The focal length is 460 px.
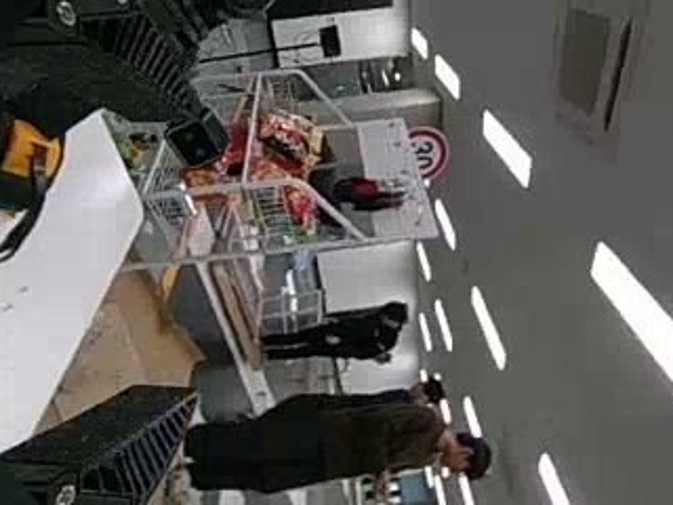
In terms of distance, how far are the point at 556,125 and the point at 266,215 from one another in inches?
110.03

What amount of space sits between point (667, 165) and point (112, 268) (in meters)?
2.446

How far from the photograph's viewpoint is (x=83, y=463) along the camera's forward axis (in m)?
0.122

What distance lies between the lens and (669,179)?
2119mm

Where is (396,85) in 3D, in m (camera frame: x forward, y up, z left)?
(8.448, 3.126, -1.128)

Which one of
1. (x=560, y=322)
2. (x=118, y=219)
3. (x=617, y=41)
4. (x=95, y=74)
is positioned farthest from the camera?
(x=560, y=322)

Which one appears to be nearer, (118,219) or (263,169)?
(118,219)

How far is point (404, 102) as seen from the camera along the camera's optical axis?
6670mm

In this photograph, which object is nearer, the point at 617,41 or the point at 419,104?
the point at 617,41

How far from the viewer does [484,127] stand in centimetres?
486.8

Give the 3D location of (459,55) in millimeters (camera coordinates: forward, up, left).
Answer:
(5690, 2506, -1569)

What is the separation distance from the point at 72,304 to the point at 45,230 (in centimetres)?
12.1

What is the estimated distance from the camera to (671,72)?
79.87 inches

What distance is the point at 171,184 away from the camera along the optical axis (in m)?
1.421

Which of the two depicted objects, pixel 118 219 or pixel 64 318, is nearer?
pixel 64 318

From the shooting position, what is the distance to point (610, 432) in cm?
298.5

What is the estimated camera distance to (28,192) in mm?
261

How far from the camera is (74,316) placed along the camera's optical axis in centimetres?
73.9

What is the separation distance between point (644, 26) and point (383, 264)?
621.0 centimetres

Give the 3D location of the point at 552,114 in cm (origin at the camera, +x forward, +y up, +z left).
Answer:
(334.8, 104.8, -163.7)

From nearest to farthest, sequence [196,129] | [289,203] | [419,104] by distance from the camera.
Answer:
[196,129] < [289,203] < [419,104]

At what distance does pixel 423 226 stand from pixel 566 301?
8.526 ft

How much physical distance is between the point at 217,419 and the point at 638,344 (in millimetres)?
2879
